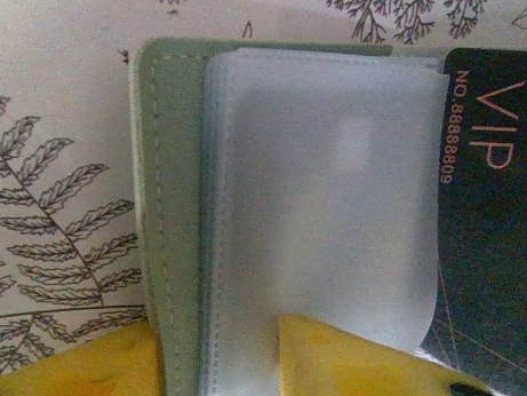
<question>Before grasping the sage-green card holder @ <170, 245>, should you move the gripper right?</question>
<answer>no</answer>
